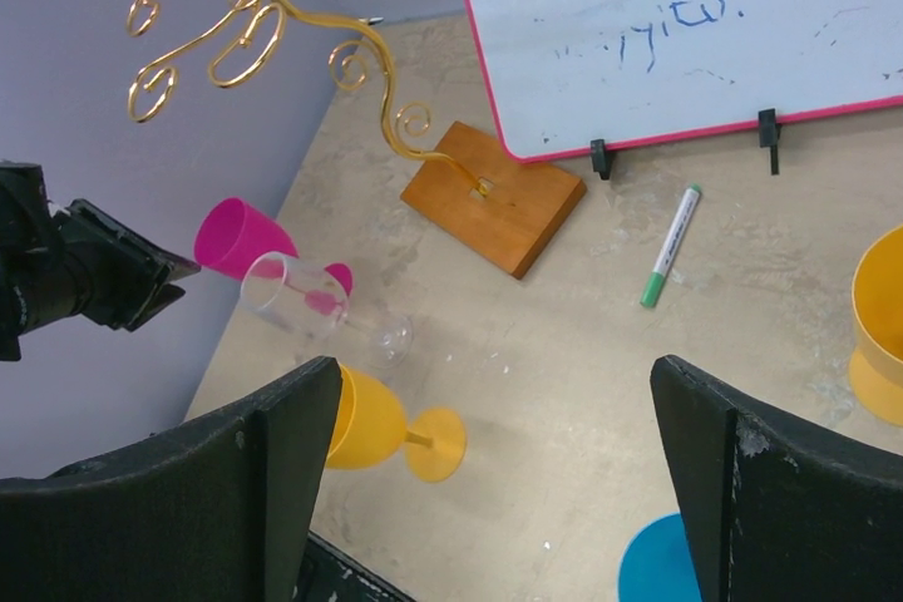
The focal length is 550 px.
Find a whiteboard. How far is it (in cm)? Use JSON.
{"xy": [628, 72], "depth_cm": 49.3}
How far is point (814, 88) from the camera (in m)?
0.435
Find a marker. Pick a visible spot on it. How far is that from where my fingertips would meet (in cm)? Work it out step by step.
Where the fingertips would meet: pixel (494, 365), depth ≈ 15.0 cm
Marker: pixel (691, 195), depth ≈ 49.9 cm
Ahead = object depth − fingertip depth = 49.9 − 15.0 = 34.9 cm
Right of the fingertips ≈ 17.7 cm
Down from the fingertips ≈ -12.1 cm
Distance = √(ahead² + right² + down²) = √(34.9² + 17.7² + (-12.1)²) = 41.0 cm
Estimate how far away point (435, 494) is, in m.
0.533
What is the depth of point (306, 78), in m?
0.872
